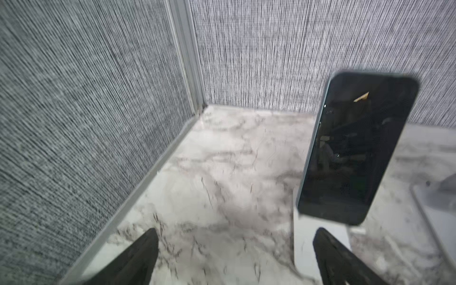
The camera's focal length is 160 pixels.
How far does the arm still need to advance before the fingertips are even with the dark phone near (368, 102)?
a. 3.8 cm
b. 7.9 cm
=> b. 7.9 cm
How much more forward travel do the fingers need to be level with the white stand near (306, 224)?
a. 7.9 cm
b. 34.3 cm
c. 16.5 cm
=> a. 7.9 cm
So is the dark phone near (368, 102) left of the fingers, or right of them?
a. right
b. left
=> a. right
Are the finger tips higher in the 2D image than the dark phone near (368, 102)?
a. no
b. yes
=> a. no
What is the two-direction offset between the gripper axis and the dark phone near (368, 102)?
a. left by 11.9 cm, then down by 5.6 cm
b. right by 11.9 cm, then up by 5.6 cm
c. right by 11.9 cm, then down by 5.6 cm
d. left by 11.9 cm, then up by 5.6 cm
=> b. right by 11.9 cm, then up by 5.6 cm
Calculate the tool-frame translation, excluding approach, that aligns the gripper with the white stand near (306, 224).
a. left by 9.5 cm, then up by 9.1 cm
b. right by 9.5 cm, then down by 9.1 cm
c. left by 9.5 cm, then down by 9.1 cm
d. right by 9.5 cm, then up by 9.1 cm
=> b. right by 9.5 cm, then down by 9.1 cm
